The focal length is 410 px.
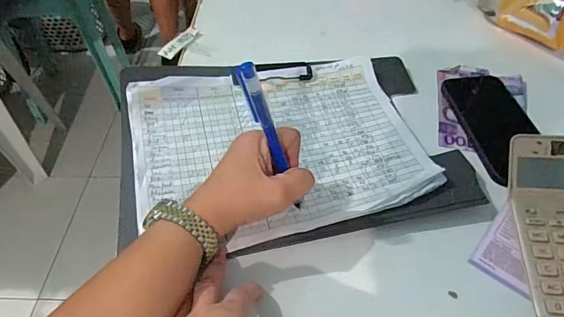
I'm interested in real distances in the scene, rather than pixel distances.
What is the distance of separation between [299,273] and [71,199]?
1.191 m

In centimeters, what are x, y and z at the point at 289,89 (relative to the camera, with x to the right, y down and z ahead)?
(0.9, -8.3, 49.9)

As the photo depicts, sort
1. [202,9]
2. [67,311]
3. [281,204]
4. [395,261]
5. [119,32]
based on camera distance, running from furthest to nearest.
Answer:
[119,32], [202,9], [395,261], [281,204], [67,311]

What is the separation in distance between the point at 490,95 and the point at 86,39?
133.4 cm

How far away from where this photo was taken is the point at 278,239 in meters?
0.376

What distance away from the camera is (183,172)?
418 millimetres

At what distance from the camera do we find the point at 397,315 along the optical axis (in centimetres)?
33.3

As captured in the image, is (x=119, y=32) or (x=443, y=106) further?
(x=119, y=32)

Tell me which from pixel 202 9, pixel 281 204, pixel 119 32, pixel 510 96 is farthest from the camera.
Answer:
pixel 119 32

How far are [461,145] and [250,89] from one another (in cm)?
26.3

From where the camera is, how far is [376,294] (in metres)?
0.345

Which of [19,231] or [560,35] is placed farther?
[19,231]

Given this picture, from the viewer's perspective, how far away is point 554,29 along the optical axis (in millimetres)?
534

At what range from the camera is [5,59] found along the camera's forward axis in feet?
4.087

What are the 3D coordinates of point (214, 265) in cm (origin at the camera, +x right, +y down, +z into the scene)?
(-5.5, 8.8, 33.8)

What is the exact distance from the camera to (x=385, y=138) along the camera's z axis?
0.452m

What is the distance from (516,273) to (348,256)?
13.9 cm

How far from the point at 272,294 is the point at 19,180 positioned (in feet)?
4.045

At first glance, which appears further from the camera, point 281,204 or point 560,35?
point 560,35

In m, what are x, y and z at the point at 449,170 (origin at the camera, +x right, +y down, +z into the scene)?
(0.170, 0.012, 0.419)

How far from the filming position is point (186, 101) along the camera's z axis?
0.469 m

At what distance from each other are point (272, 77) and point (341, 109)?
3.65 inches

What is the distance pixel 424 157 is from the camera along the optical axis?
1.393 feet
